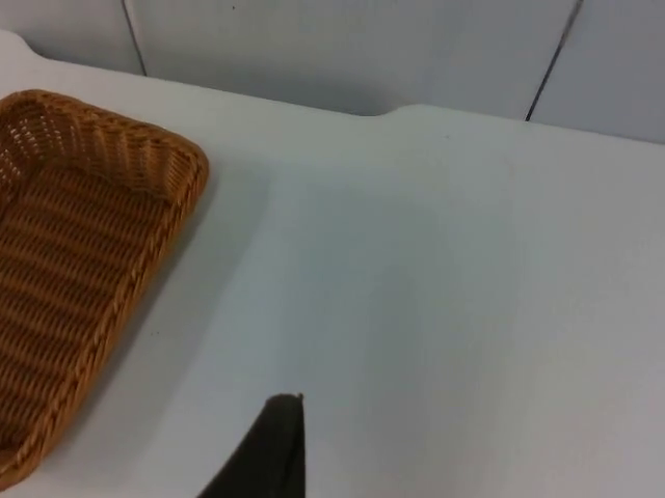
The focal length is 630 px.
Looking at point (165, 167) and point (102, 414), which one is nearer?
point (102, 414)

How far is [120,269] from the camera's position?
1.713 feet

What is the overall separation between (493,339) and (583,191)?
180 mm

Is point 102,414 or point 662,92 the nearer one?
point 102,414

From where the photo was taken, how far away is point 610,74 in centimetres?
55.7

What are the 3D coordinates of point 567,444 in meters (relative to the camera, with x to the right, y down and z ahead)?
(0.176, 0.133, 0.476)

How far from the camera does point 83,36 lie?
2.118 ft

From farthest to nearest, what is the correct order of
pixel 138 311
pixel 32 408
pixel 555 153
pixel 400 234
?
pixel 555 153
pixel 400 234
pixel 138 311
pixel 32 408

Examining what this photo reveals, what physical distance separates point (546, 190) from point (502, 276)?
0.343 ft

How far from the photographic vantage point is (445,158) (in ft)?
1.972

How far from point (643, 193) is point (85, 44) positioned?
0.566 meters

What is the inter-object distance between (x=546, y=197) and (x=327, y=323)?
0.778 ft

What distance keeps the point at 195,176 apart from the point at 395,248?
17.9 cm

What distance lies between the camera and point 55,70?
638 mm

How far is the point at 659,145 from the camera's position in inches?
24.27

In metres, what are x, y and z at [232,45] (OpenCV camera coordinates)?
(-0.096, -0.215, 0.615)

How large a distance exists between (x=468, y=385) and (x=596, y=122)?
0.973ft

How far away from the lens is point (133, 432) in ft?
1.541

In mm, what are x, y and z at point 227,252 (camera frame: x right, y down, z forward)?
(-90, -12, 544)

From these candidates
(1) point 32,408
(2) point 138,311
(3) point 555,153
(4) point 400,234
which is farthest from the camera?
(3) point 555,153

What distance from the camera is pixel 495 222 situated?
1.863 ft

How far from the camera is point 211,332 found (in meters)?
0.509

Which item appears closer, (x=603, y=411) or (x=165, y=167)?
(x=603, y=411)
